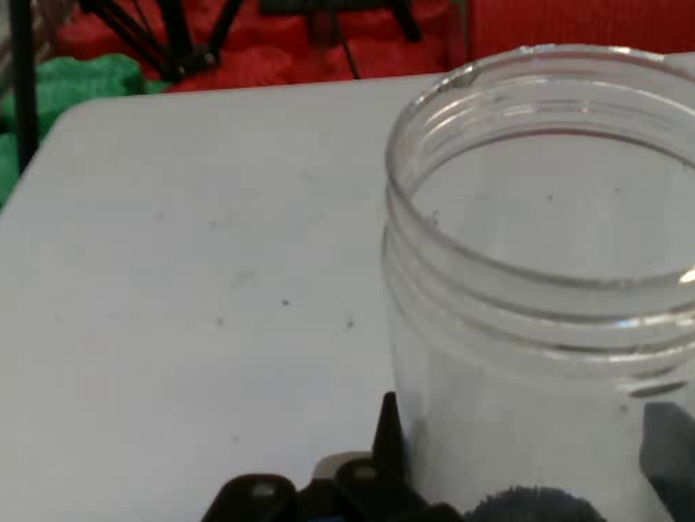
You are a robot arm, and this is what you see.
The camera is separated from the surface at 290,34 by 89.9 cm.
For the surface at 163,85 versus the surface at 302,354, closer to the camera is the surface at 302,354.
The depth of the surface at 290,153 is 58.2 cm.
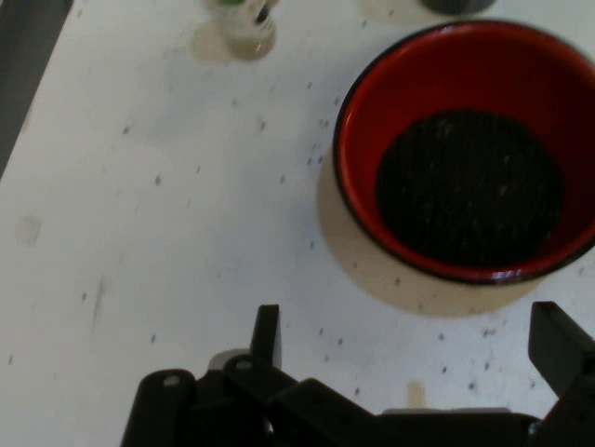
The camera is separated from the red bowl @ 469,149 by 35.0 cm.
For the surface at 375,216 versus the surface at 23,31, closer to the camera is the surface at 375,216.
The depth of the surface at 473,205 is 33.3 cm.
